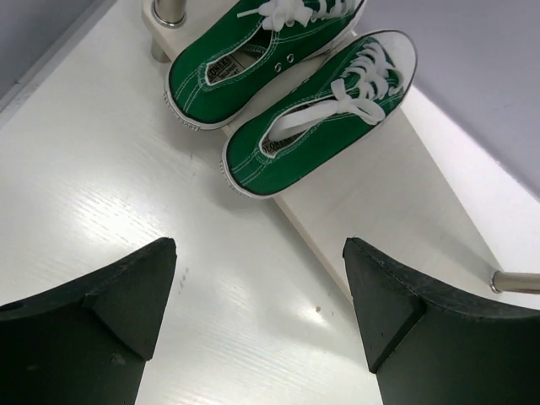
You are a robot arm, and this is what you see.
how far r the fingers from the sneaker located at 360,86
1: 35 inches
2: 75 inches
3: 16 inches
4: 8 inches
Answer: 4: 8 inches
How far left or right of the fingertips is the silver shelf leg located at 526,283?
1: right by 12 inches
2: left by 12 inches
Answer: 1: right by 12 inches
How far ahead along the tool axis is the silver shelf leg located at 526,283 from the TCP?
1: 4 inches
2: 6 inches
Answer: 1: 4 inches
